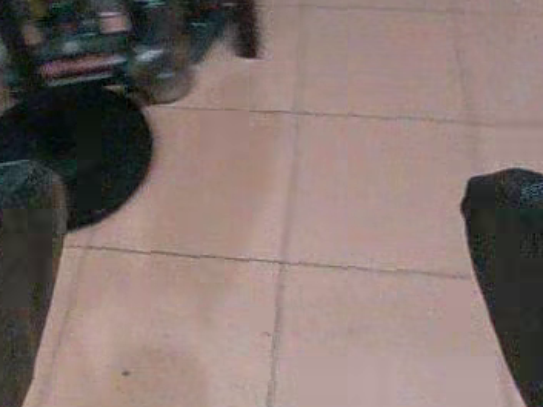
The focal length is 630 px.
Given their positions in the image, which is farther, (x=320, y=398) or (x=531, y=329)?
(x=320, y=398)

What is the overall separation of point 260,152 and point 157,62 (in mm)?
216

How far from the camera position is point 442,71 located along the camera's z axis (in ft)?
3.406

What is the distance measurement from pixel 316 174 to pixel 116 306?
0.346 m

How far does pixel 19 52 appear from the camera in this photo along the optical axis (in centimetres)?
79.6

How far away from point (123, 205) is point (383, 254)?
385mm

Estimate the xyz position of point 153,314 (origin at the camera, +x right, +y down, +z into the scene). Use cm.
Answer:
(-16.0, 14.8, 83.8)

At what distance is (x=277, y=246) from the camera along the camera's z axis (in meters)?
0.881

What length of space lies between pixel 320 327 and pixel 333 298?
0.143 feet

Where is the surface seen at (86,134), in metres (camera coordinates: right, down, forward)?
(-0.291, -0.109, 0.966)

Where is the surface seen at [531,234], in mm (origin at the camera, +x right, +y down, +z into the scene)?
(34, 4, 82)

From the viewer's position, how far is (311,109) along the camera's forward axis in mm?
1011

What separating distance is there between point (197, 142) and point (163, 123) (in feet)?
0.236

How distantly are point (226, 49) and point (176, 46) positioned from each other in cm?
15.7

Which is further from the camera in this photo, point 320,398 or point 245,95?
point 245,95

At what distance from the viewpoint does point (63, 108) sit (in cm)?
97.8

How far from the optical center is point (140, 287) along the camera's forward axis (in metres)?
0.858

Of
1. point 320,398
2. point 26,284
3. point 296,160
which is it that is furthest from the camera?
point 296,160

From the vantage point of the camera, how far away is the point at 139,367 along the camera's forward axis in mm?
800

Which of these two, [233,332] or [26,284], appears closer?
[26,284]

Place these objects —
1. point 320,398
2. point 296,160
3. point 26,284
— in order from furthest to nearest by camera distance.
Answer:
point 296,160
point 320,398
point 26,284

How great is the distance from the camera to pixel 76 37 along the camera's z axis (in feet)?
3.381

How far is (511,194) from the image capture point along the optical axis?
0.293 ft
